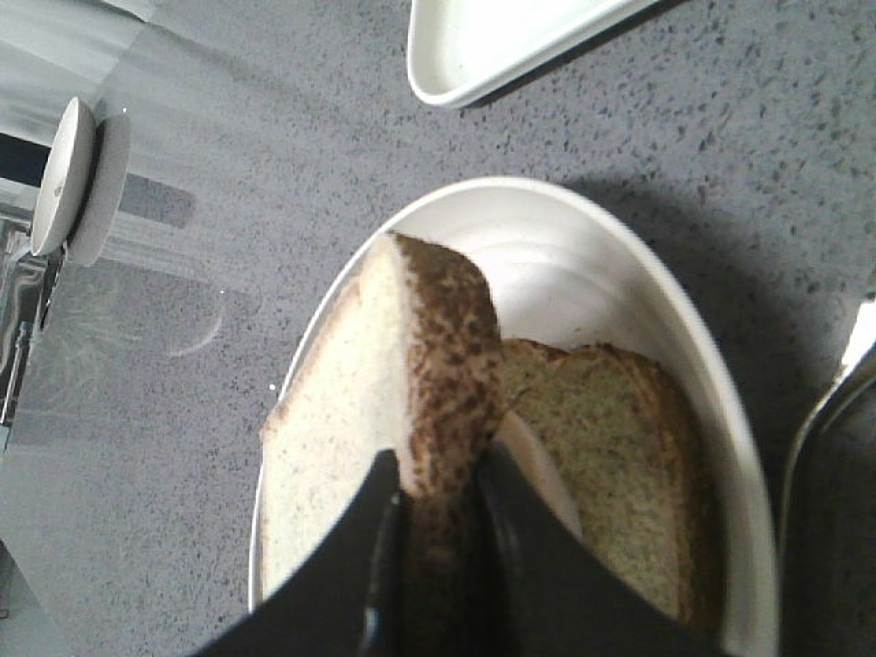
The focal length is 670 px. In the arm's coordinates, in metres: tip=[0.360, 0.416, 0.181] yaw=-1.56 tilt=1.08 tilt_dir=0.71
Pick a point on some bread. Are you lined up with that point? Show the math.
Bread: pixel (616, 424)
Going straight down, the gripper lands at: (588, 509)
Gap right in the picture: about 0.008 m
Gap up in the picture: about 0.016 m
Picture right, in the arm's axes = (cos(yaw), sin(yaw)) = (cos(-1.56), sin(-1.56)) = (0.011, -1.000)
Picture up, in the arm's axes = (-sin(yaw), cos(yaw)) = (1.000, 0.011)
Move = gap right * picture right + gap up * picture up = 0.008 * (0.011, -1.000) + 0.016 * (1.000, 0.011) = (0.016, -0.008) m
New position = tip + move = (0.360, 0.416) + (0.016, -0.008) = (0.376, 0.408) m
Length of the move = sqrt(0.016^2 + (-0.008)^2) = 0.018 m
Lined up (within 0.02 m)? 0.018 < 0.02, so yes
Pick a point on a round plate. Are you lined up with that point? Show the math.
Round plate: pixel (572, 279)
Going straight down, the gripper lands at: (588, 509)
Gap right in the picture: about -0.009 m
Gap up in the picture: about 0.058 m
Picture right, in the arm's axes = (cos(yaw), sin(yaw)) = (cos(-1.56), sin(-1.56)) = (0.011, -1.000)
Picture up, in the arm's axes = (-sin(yaw), cos(yaw)) = (1.000, 0.011)
Move = gap right * picture right + gap up * picture up = -0.009 * (0.011, -1.000) + 0.058 * (1.000, 0.011) = (0.058, 0.010) m
New position = tip + move = (0.360, 0.416) + (0.058, 0.010) = (0.418, 0.426) m
Length of the move = sqrt(0.058^2 + 0.010^2) = 0.059 m
Lined up (within 0.02 m)? 0.059 >= 0.02, so no
